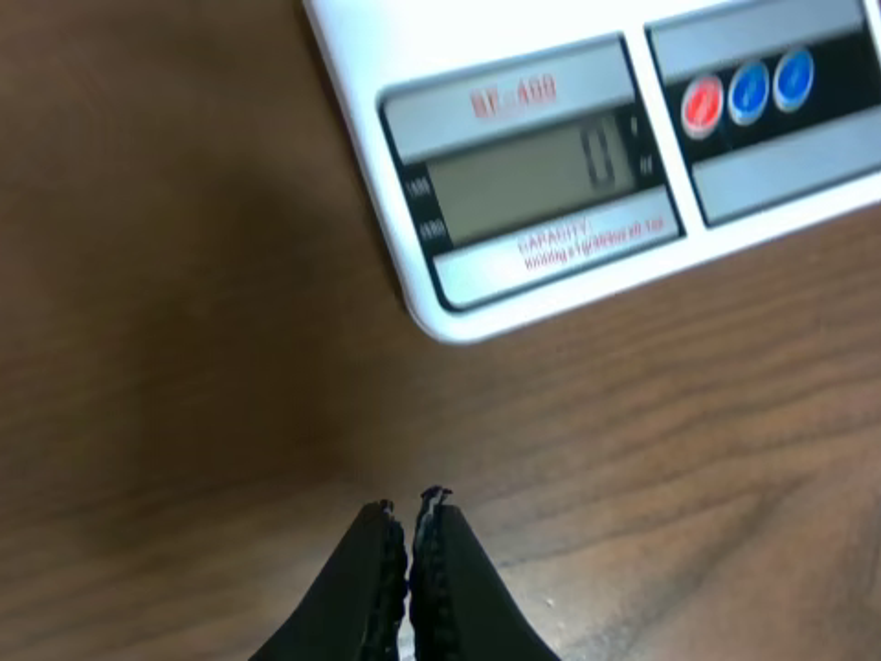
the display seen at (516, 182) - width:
0.8 inches
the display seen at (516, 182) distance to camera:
5.7 inches
